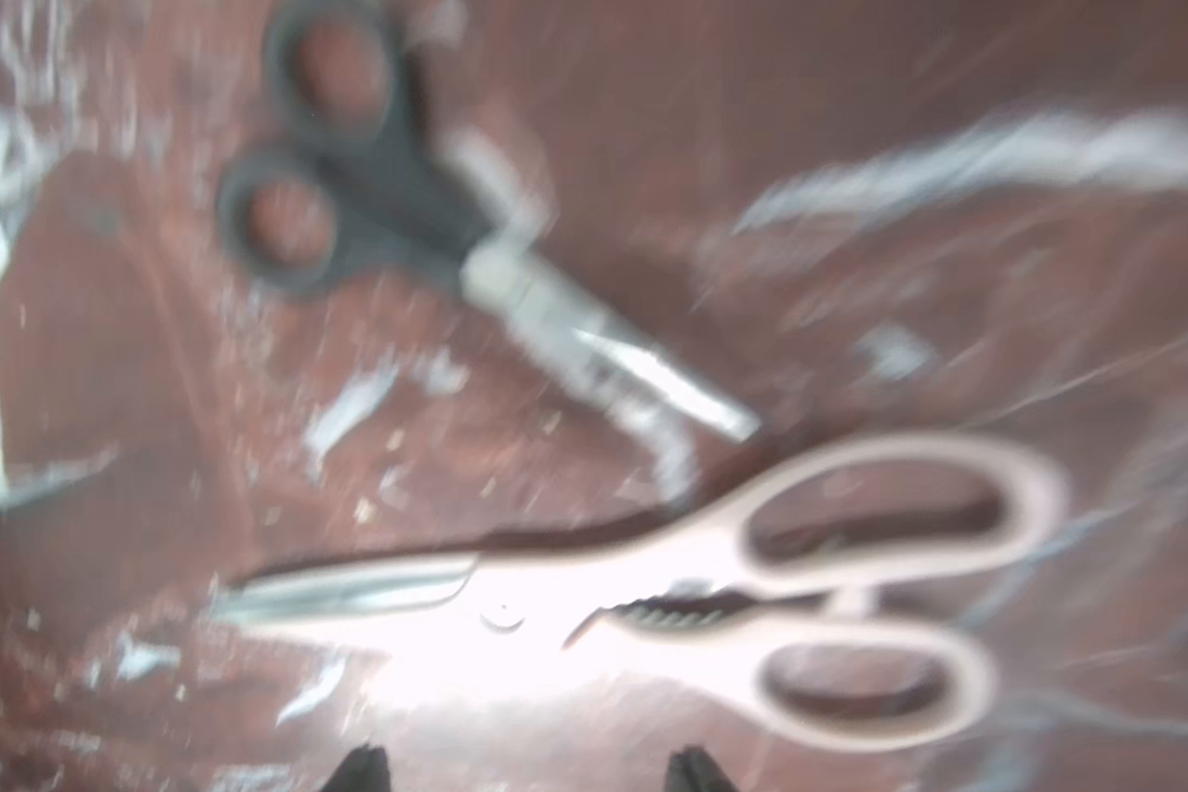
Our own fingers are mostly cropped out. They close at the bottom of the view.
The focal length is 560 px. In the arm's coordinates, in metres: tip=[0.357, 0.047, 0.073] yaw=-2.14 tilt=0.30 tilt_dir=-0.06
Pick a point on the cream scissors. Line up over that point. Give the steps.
Cream scissors: pixel (463, 605)
Where the gripper would land: (556, 624)
Offset right in the picture ≈ -0.025 m
Offset up in the picture ≈ 0.003 m
Picture right, in the arm's axes = (cos(yaw), sin(yaw)) = (cos(-2.14), sin(-2.14)) = (-0.539, -0.842)
Picture up, in the arm's axes = (-sin(yaw), cos(yaw)) = (0.842, -0.539)
Move = offset right × picture right + offset up × picture up = -0.025 × (-0.539, -0.842) + 0.003 × (0.842, -0.539) = (0.016, 0.019) m
Goal = tip + move = (0.357, 0.047) + (0.016, 0.019) = (0.373, 0.066) m
Length of the move = √(0.016² + 0.019²) = 0.025 m
Lined up to begin with (within 0.02 m)? 0.025 ≥ 0.02, so no
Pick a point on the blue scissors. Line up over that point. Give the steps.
Blue scissors: pixel (407, 221)
Where the gripper would land: (556, 624)
Offset right in the picture ≈ -0.036 m
Offset up in the picture ≈ 0.093 m
Picture right, in the arm's axes = (cos(yaw), sin(yaw)) = (cos(-2.14), sin(-2.14)) = (-0.539, -0.842)
Picture up, in the arm's axes = (-sin(yaw), cos(yaw)) = (0.842, -0.539)
Move = offset right × picture right + offset up × picture up = -0.036 × (-0.539, -0.842) + 0.093 × (0.842, -0.539) = (0.098, -0.020) m
Goal = tip + move = (0.357, 0.047) + (0.098, -0.020) = (0.455, 0.027) m
Length of the move = √(0.098² + (-0.020)²) = 0.100 m
Lined up to begin with (within 0.02 m)? 0.100 ≥ 0.02, so no
